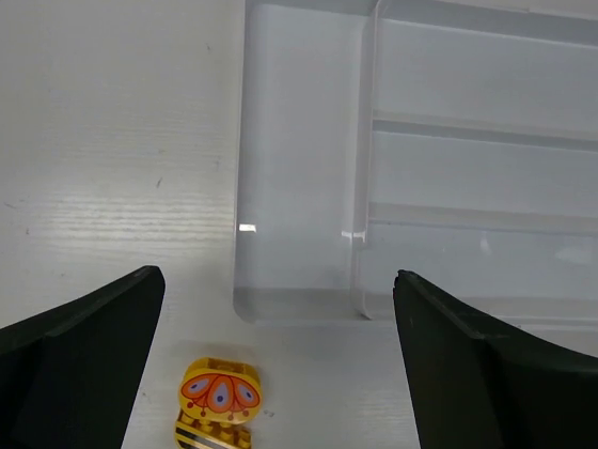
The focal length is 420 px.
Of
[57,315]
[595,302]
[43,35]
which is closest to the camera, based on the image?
[57,315]

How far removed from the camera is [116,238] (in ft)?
1.095

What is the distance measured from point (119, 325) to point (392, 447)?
1.068 ft

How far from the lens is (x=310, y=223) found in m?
0.356

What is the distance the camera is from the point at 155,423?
332 millimetres

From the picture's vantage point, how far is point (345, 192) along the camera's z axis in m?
0.361

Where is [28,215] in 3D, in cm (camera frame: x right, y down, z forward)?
(-21.4, -0.7, 32.4)

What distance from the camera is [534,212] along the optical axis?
0.385 meters

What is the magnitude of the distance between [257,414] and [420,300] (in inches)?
10.79

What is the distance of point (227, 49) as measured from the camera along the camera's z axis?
1.160 feet

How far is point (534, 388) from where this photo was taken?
6.2cm

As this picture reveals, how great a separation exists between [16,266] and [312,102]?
0.897 ft

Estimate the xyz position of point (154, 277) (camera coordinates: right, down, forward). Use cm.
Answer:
(-4.9, 1.8, 14.1)

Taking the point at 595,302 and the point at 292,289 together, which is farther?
the point at 595,302

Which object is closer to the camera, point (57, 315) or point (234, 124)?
point (57, 315)

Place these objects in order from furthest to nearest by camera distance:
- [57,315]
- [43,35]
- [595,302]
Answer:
[595,302] → [43,35] → [57,315]

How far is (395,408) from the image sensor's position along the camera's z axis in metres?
0.362

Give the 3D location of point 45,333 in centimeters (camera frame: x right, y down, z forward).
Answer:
(-5.3, 2.2, 8.5)

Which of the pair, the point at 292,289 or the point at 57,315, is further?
the point at 292,289

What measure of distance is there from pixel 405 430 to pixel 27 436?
1.152 feet

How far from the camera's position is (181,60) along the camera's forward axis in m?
0.347

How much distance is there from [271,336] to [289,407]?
0.062m

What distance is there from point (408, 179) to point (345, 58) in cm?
11.8
